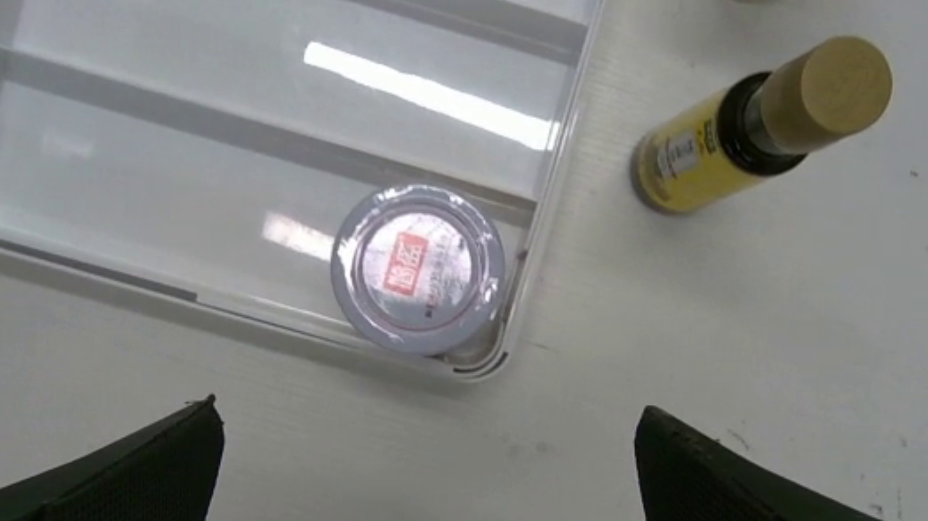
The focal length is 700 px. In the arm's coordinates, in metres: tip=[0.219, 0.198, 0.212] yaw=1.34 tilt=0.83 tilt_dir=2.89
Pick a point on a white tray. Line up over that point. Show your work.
White tray: pixel (173, 93)
Where the gripper would land: (436, 358)
Offset right in the picture: about -0.127 m
Offset up in the picture: about 0.124 m
Picture right, in the arm's axes = (cos(yaw), sin(yaw)) = (cos(1.34), sin(1.34)) = (0.229, 0.973)
Picture up, in the arm's axes = (-sin(yaw), cos(yaw)) = (-0.973, 0.229)
Move = offset right * picture right + offset up * picture up = -0.127 * (0.229, 0.973) + 0.124 * (-0.973, 0.229) = (-0.150, -0.095) m
Goal = tip + move = (0.219, 0.198) + (-0.150, -0.095) = (0.069, 0.103) m
Distance to move = sqrt((-0.150)^2 + (-0.095)^2) = 0.178 m
Lined up already (within 0.02 m)? 0.178 >= 0.02, so no
